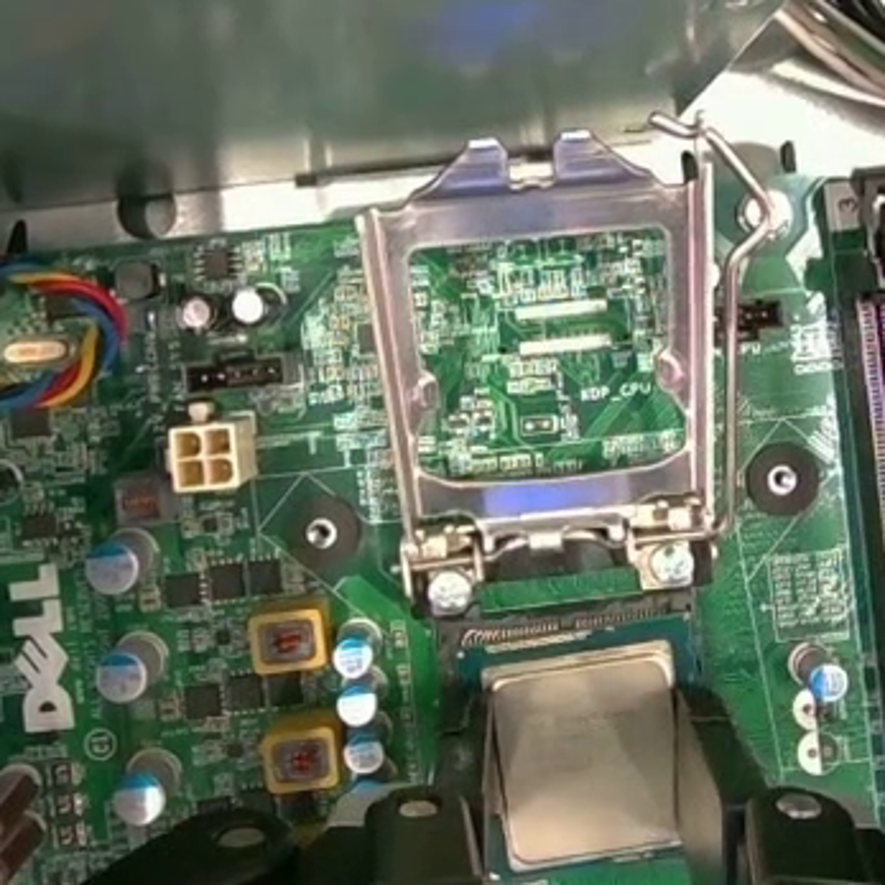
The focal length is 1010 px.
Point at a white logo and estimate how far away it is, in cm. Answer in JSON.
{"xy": [47, 705], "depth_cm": 16.0}
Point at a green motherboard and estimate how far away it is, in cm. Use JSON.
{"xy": [807, 628], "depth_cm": 16.6}
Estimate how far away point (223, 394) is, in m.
0.161
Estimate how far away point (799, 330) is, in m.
0.166
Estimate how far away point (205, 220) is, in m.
0.171
